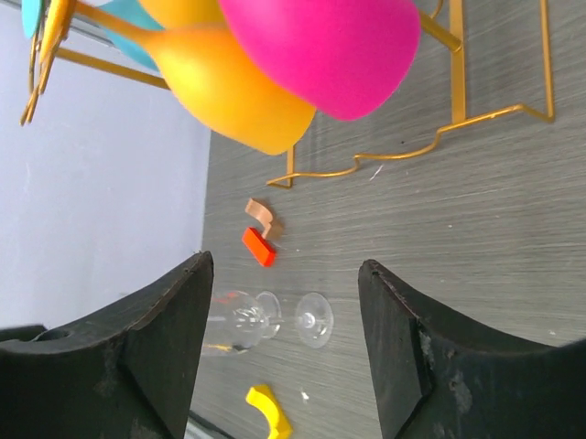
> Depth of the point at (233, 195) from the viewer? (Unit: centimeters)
70.8
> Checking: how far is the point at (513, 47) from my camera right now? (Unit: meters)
0.356
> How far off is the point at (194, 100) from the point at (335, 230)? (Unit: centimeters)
28.0
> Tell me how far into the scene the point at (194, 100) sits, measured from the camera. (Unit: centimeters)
26.2
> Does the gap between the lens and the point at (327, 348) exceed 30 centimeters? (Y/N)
Y
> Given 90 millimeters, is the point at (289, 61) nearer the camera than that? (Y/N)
N
